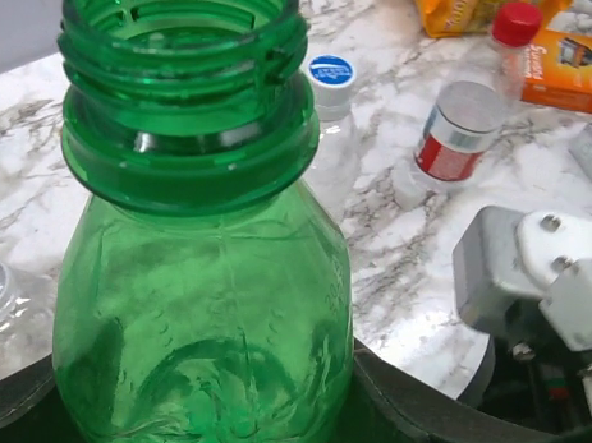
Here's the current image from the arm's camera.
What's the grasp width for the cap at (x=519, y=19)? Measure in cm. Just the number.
3.1
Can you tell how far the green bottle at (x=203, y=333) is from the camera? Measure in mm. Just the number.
72
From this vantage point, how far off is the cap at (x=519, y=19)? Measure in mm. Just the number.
357
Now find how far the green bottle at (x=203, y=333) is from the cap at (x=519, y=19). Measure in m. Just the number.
0.399
